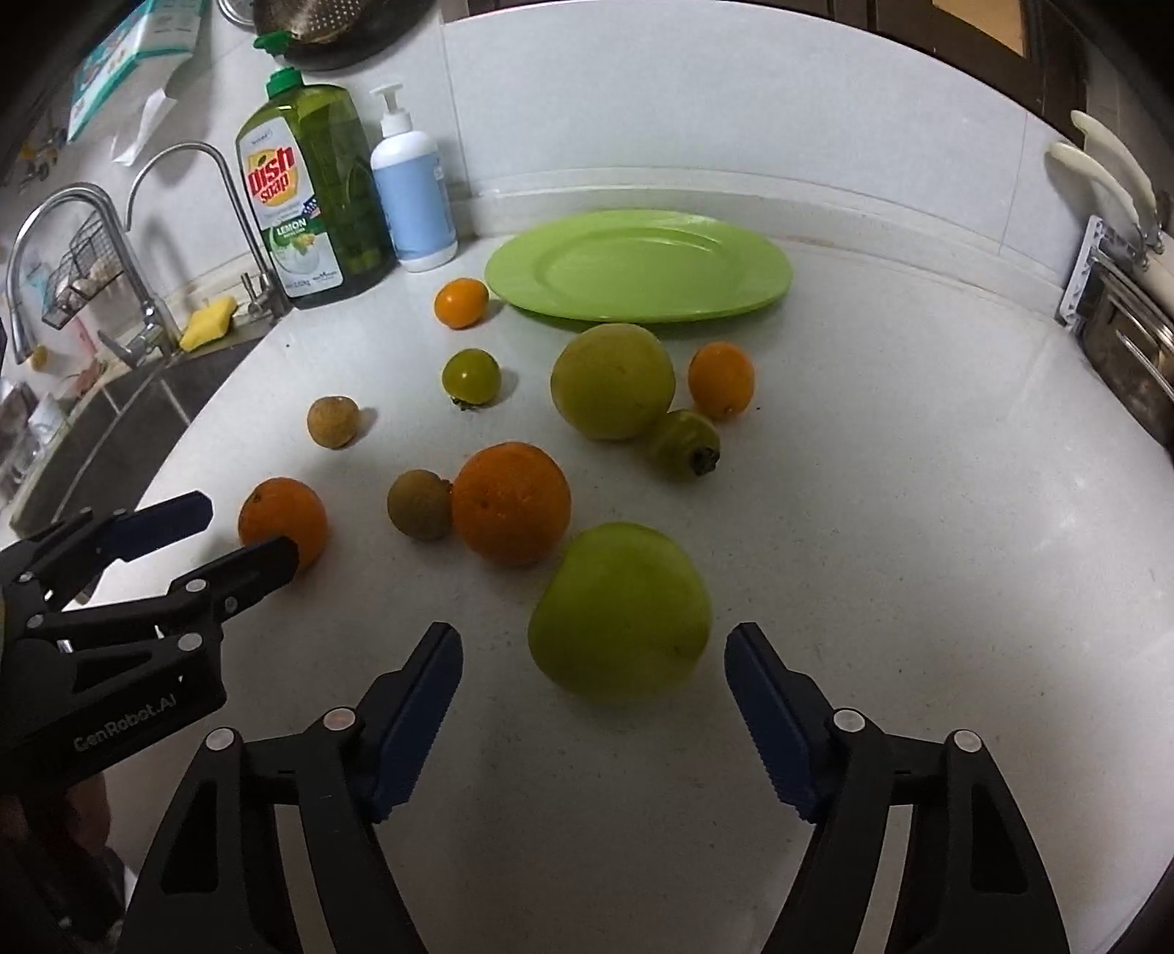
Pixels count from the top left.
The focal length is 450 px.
Question: In pixel coordinates, is x of the green fruit near (621, 617) minus x of the green dish-soap bottle near (323, 166) positive or negative? Format: JSON
Answer: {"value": "positive"}

Question: In the camera image, which way should you move to go from the green dish-soap bottle near (323, 166) toward the small orange near (511, 494), right or left? Format: JSON
Answer: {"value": "right"}

Question: Cropping away the lower part of the picture bit by bit, which of the green tomato near (470, 379) or the green dish-soap bottle near (323, 166) is the last to remain? Format: JSON
Answer: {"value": "the green dish-soap bottle"}

